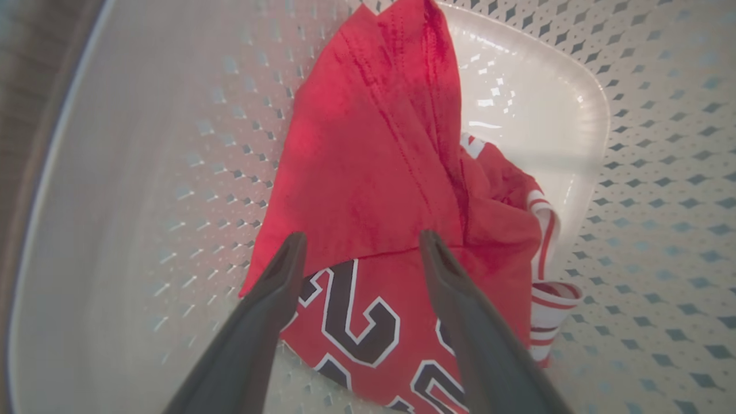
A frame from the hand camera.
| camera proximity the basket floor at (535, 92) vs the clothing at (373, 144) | The clothing. |
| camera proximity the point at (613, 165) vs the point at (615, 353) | The point at (615, 353). |
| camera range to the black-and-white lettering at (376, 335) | 18 cm. |
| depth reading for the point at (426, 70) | 16 cm. |
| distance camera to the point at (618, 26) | 14 cm. |
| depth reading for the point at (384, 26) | 16 cm. |
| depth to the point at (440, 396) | 16 cm. |
